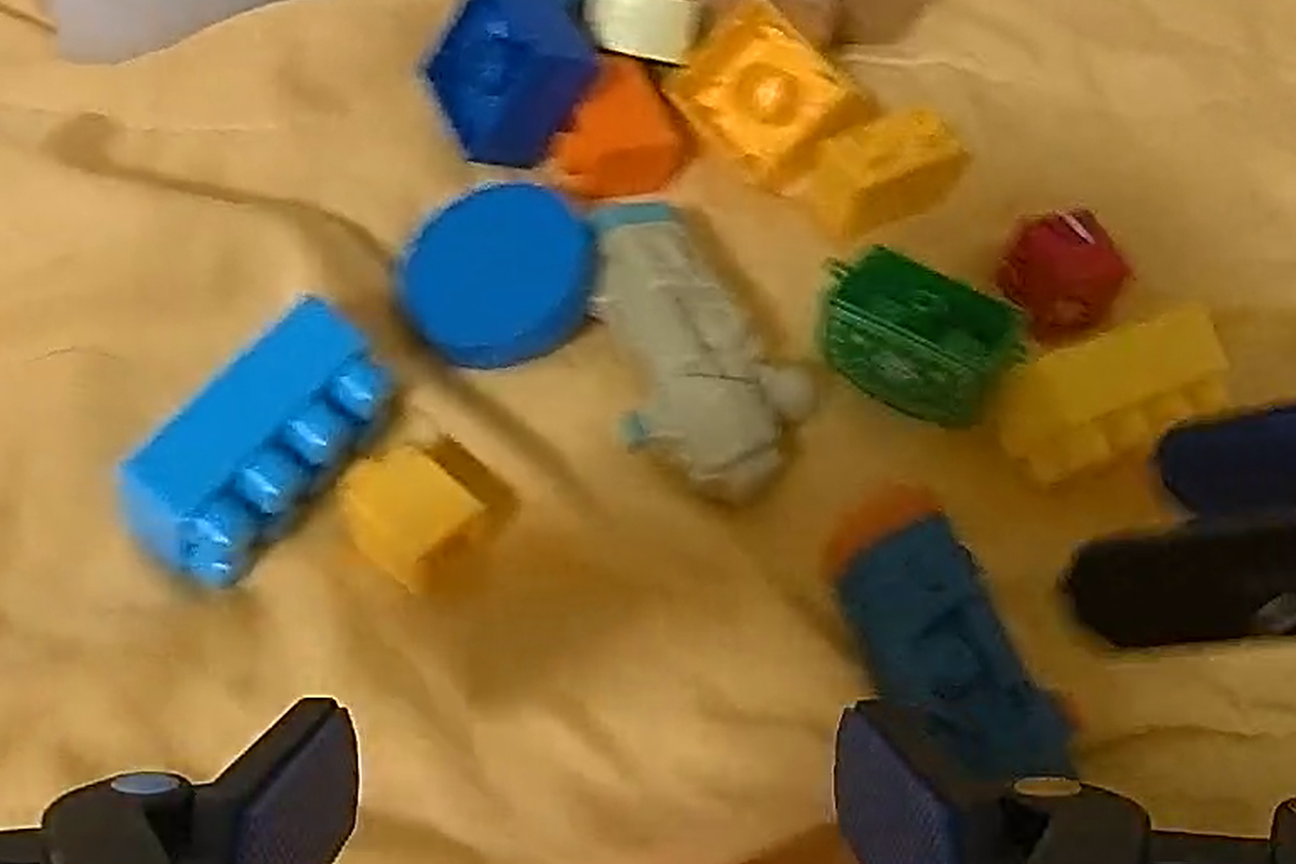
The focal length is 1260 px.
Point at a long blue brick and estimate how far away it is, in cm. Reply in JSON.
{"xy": [258, 442], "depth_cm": 19.3}
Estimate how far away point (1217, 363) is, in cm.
22.7
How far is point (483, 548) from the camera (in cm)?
20.8
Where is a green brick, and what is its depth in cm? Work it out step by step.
Location: (915, 333)
Edges: (819, 298), (1003, 378)
Size in pixels = sqrt((1003 - 819)**2 + (378 - 298)**2) = 201 px
Actual size ~ 3.8 cm
Distance = focal length * actual size / size in pixels = 1260 * 3.8 / 201 = 23.8 cm
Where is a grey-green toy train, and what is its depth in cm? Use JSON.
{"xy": [705, 358], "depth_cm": 22.2}
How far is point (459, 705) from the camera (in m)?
0.192
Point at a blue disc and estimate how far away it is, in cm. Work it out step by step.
Location: (493, 274)
Edges: (417, 335), (585, 219)
Size in pixels = sqrt((585 - 417)**2 + (335 - 219)**2) = 204 px
Actual size ~ 3.8 cm
Distance = focal length * actual size / size in pixels = 1260 * 3.8 / 204 = 23.5 cm
